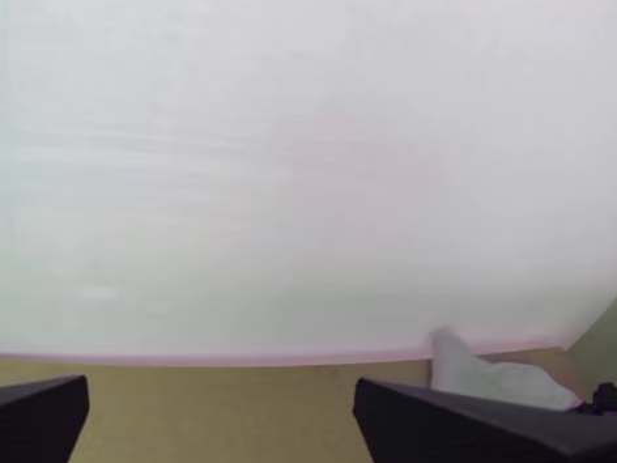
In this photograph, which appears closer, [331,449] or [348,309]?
[331,449]

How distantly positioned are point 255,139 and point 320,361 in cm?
34.3

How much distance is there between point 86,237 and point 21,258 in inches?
2.66

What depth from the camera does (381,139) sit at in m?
0.40

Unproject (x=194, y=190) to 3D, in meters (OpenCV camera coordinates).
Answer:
(-0.094, -0.035, 0.369)

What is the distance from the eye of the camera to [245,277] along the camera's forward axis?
1.501 ft

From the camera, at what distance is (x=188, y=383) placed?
482 mm

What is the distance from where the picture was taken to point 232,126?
1.123 feet

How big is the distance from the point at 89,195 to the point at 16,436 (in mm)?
309

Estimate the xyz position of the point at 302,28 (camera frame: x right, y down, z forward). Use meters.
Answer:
(0.001, -0.148, 0.306)

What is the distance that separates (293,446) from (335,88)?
1.246ft

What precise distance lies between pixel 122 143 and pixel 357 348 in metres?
0.44

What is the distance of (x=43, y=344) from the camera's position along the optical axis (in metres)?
0.42

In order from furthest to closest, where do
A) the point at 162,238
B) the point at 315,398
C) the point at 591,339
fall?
the point at 591,339 > the point at 315,398 > the point at 162,238

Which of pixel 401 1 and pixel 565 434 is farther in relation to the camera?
pixel 401 1

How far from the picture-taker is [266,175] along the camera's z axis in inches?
15.16

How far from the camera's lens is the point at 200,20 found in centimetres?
27.8

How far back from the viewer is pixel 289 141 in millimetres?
369

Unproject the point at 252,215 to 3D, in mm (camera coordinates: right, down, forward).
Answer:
(-50, -15, 409)

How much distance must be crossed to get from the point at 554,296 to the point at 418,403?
839mm

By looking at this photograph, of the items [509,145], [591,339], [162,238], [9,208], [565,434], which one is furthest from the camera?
[591,339]

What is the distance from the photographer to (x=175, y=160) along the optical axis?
0.34 metres

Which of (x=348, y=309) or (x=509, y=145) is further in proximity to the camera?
(x=348, y=309)
